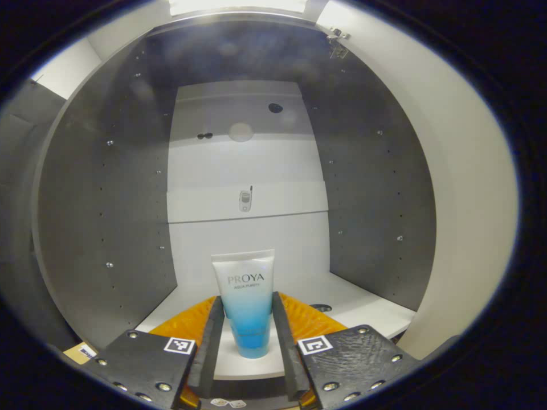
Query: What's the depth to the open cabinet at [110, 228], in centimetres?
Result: The open cabinet at [110, 228] appears at a camera distance of 15.3 cm.
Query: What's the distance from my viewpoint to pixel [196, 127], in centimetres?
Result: In this image, the depth of pixel [196, 127] is roughly 38.8 cm.
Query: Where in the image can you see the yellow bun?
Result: No yellow bun in view, so I can't say.
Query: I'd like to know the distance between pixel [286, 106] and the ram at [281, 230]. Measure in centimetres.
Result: I don't see the ram anywhere in the frame.
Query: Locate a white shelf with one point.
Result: [367, 310]
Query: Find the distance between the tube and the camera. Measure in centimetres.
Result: The estimated depth of the tube from the camera is 13.1 cm.
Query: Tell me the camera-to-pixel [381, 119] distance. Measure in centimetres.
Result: Relative to the camera, pixel [381, 119] sits at a depth of 19.8 cm.
